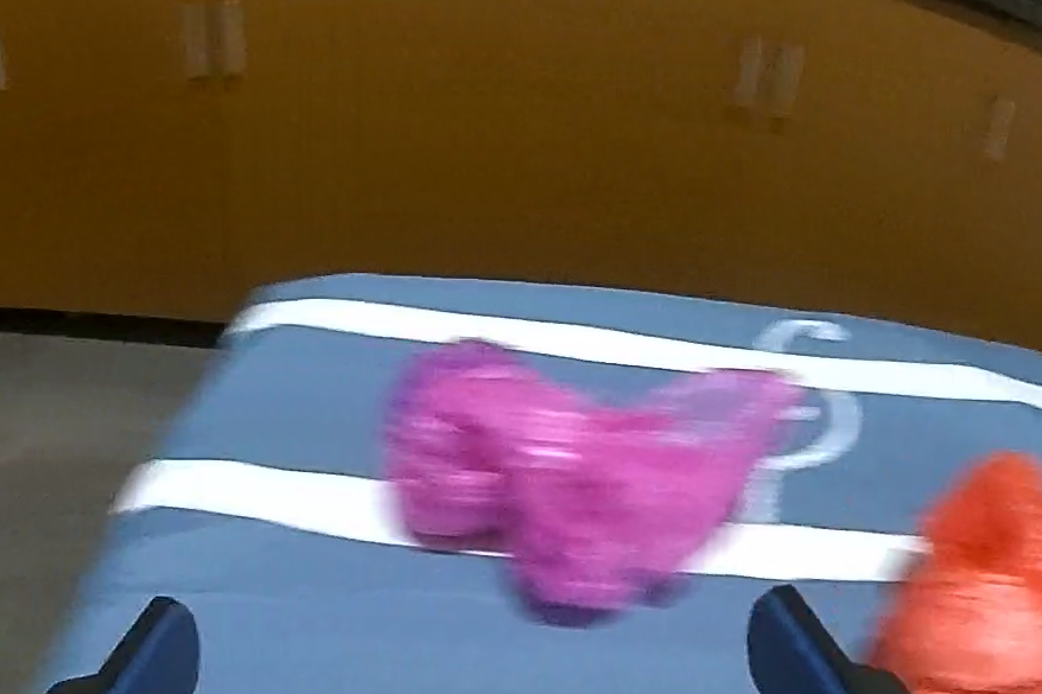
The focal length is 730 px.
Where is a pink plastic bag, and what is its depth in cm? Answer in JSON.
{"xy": [599, 503], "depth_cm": 22.7}
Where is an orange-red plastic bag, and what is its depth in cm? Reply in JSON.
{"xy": [976, 621], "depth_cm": 16.0}
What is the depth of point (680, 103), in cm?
91.8
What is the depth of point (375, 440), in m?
0.301
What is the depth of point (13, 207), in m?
1.043
